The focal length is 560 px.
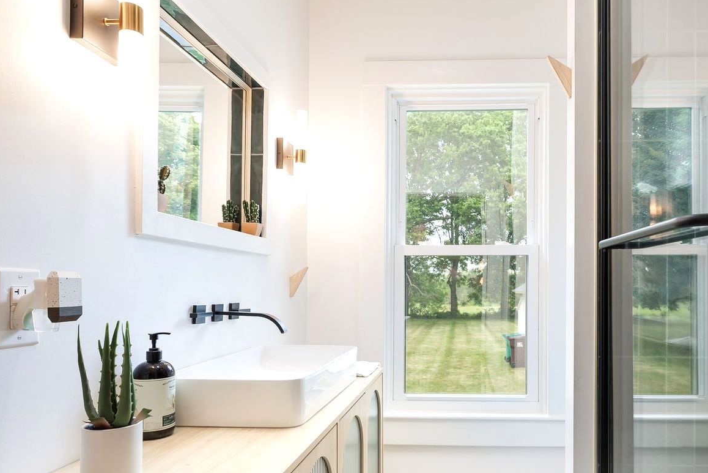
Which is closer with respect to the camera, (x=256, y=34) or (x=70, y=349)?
(x=70, y=349)

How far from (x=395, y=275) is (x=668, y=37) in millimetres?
1679

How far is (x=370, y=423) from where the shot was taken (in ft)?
6.18

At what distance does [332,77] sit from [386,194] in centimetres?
58

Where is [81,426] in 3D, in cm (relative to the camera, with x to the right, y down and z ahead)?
(-53, 38, 118)

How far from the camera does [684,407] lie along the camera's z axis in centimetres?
96

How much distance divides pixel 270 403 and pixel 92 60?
2.60ft

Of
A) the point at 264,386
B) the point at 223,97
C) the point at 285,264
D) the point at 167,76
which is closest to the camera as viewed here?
the point at 264,386

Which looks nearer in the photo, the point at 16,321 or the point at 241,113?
the point at 16,321

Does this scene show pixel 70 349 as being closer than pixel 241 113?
Yes

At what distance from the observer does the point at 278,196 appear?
2251 millimetres

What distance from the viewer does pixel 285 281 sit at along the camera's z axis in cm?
234

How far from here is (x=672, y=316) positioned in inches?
40.0

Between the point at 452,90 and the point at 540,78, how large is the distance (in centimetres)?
40

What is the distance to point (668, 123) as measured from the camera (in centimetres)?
106

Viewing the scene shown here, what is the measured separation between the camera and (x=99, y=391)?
1086 mm

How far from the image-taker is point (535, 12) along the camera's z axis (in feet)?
8.18

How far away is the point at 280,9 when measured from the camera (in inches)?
92.9

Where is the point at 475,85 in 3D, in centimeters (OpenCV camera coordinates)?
(56, -67, 252)

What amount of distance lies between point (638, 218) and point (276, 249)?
4.56 ft

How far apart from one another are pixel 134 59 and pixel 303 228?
125 centimetres

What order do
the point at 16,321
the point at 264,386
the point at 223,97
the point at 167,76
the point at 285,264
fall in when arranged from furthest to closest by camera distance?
the point at 285,264 > the point at 223,97 > the point at 167,76 > the point at 264,386 > the point at 16,321

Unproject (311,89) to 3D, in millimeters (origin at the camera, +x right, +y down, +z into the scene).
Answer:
(-172, -660, 2685)
